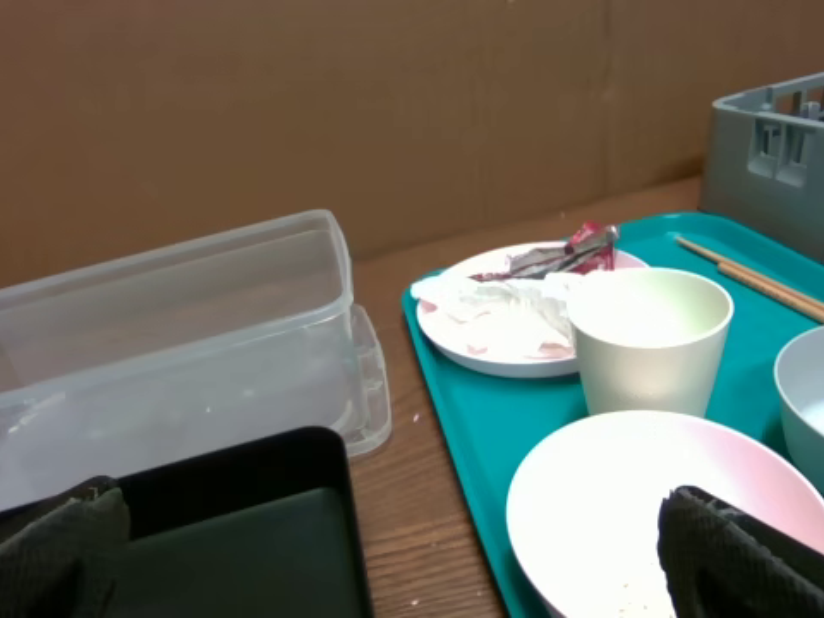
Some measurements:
Prompt: How far sideways must you move the gripper to be aligned with the teal tray @ (500, 412)?
Response: Right: 6.8 cm.

Prompt: left or right to line up w/ the cup @ (648, 315)?
Response: Right.

Prompt: Find the depth of the teal tray @ (500, 412).
Response: 36.0 cm.

Prompt: Say the depth of the cup @ (648, 315).
Response: 30.1 cm.

